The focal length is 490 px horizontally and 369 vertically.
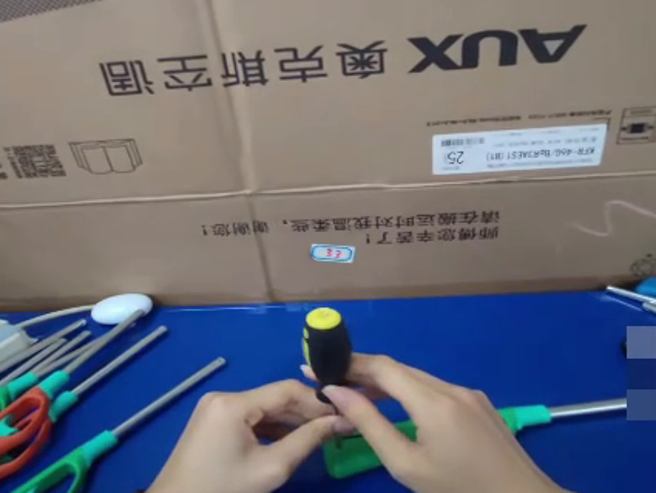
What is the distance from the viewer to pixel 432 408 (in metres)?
0.257

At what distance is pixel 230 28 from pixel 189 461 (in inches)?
15.12

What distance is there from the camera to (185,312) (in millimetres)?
531

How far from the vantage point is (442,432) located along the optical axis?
0.830ft

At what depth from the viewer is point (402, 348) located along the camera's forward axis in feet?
1.979

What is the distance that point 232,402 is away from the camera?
0.290 meters

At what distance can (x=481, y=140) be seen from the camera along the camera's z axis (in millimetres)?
417

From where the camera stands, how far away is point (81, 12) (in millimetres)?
360

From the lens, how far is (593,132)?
1.345ft

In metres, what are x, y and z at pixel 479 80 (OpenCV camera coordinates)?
(0.122, -0.176, 0.382)

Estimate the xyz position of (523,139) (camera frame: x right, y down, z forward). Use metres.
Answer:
(0.167, -0.122, 0.415)

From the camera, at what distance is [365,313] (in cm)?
57.1

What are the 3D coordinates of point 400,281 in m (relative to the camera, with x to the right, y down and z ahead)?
(0.076, 0.046, 0.530)
